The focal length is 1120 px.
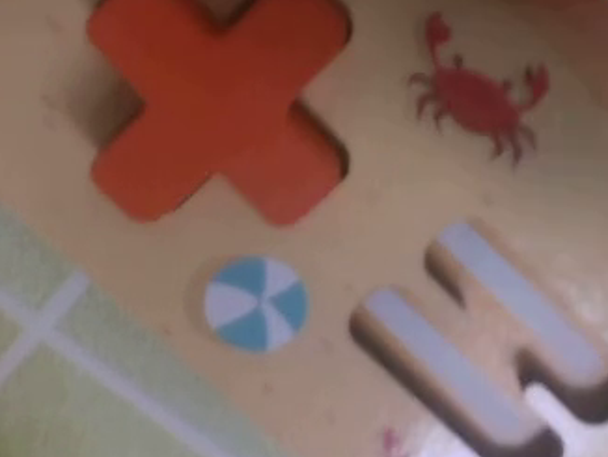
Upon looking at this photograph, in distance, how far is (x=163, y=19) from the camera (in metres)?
0.137

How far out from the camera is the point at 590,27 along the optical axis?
5.40 inches

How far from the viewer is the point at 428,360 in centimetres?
15.5

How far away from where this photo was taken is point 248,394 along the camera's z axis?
15.9 cm

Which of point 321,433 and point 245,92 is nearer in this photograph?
point 245,92

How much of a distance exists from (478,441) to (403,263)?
1.15 inches

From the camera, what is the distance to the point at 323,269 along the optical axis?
0.151 m

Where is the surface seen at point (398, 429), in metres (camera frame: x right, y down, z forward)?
(0.013, 0.028, 0.159)

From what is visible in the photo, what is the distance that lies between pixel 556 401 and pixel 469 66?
49mm

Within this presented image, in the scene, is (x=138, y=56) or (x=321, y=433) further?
(x=321, y=433)

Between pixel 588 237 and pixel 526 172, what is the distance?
1.3 centimetres

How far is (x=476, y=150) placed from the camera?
0.470 feet

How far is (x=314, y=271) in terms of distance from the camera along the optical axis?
151mm

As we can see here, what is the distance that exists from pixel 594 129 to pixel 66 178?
69 mm

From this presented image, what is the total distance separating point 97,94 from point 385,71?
0.037m

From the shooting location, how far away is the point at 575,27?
0.137 metres

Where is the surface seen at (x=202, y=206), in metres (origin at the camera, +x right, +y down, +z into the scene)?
(-0.013, -0.003, 0.149)

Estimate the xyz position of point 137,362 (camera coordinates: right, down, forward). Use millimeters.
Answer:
(-23, 19, 160)

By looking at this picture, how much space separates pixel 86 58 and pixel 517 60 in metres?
0.054

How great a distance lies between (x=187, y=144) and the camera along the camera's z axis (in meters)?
0.141
